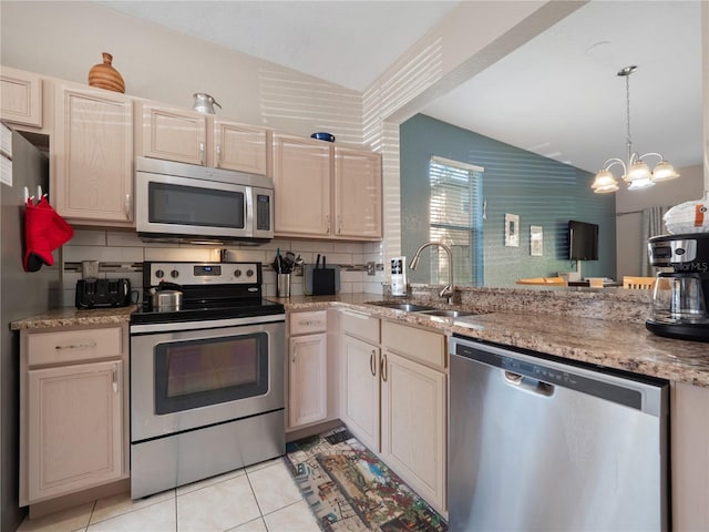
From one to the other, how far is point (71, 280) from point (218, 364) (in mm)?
1055

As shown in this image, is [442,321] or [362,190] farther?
[362,190]

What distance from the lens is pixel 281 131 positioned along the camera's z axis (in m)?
2.36

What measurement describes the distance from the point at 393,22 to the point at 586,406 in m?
2.33

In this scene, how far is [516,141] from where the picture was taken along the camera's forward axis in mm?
4262

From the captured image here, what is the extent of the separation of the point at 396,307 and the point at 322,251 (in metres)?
0.93

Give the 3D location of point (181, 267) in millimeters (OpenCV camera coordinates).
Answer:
(-1078, 10, 1964)

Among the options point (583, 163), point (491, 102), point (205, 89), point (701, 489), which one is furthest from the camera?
point (583, 163)

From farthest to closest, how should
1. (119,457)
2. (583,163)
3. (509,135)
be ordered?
(583,163)
(509,135)
(119,457)

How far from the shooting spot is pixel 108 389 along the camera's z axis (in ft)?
4.75

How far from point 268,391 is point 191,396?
40 cm

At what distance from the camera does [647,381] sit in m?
0.69

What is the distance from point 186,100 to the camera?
2242 millimetres

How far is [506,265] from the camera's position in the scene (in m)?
4.23

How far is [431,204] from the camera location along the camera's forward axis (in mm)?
3414

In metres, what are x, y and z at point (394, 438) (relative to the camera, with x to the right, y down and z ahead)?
(0.20, 0.86, 1.57)

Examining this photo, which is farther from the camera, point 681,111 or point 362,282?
point 681,111

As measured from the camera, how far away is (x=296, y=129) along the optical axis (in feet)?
8.66

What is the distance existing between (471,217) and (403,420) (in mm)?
2877

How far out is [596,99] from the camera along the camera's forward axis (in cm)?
326

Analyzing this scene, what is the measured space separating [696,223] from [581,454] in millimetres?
680

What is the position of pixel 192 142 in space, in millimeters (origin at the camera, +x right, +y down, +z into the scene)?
(-1006, -765, 1956)
